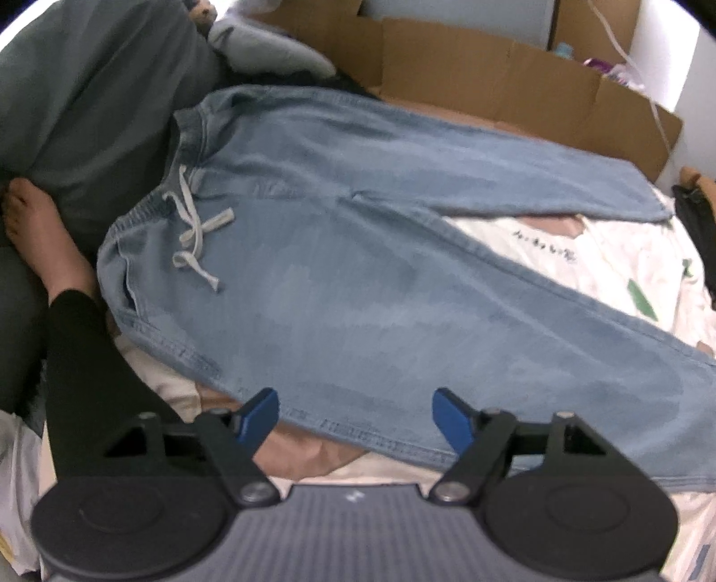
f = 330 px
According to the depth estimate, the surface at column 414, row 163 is forty-four centimetres from the camera.
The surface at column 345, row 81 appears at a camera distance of fifty-four centimetres.
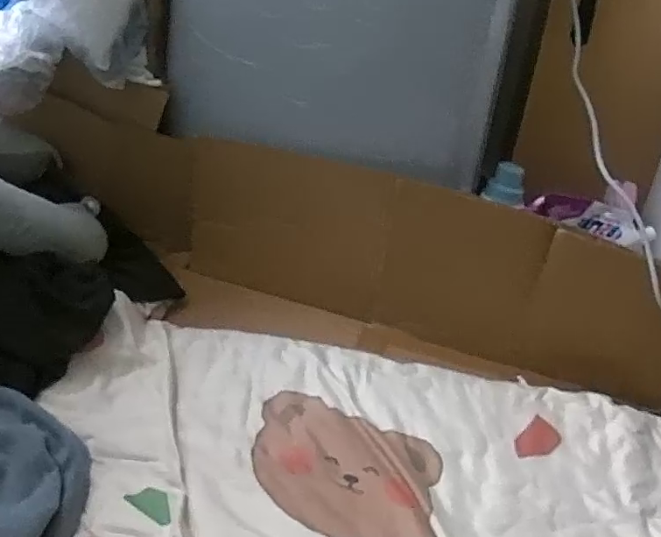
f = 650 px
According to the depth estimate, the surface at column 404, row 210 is eighty-eight centimetres from the camera.
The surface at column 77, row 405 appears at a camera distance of sixty-eight centimetres.
